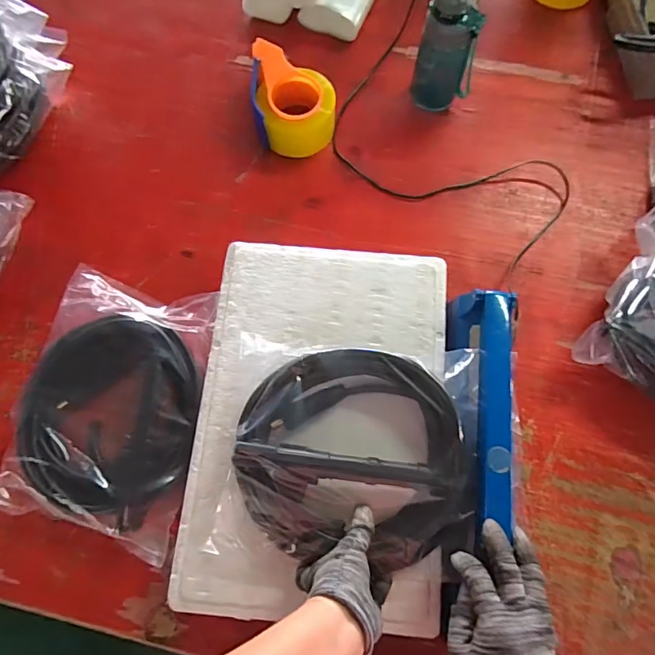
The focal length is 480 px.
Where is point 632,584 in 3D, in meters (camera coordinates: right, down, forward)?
(0.349, 0.295, 0.544)

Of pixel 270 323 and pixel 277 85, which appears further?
pixel 277 85

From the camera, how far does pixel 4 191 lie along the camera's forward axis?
0.644 m

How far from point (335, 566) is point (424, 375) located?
0.670 ft

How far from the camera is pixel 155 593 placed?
0.543 meters

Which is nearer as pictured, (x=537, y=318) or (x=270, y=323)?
(x=270, y=323)

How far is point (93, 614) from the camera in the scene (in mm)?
533

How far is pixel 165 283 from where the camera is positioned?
64.9cm

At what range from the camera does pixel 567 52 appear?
77.0 cm

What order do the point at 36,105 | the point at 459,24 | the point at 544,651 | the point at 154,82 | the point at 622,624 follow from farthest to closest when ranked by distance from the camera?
the point at 154,82, the point at 36,105, the point at 459,24, the point at 622,624, the point at 544,651

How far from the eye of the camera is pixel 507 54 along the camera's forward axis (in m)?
0.779

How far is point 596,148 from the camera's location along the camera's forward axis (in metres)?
0.724

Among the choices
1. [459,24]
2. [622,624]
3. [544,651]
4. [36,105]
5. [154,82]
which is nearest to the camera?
[544,651]

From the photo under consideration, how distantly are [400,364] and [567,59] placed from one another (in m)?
0.622

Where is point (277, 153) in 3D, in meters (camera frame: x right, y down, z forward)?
(-0.074, -0.259, 0.707)

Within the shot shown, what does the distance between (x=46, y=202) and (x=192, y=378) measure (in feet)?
1.187

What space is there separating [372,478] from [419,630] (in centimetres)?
15.7

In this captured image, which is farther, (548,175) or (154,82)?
(154,82)

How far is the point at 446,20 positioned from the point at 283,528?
2.121 ft

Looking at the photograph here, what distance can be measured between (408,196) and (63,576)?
66.6 centimetres

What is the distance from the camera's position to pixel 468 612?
41.6cm

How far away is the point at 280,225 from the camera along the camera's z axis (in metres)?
0.695

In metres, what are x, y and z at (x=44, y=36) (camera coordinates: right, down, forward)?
(-0.397, -0.407, 0.666)
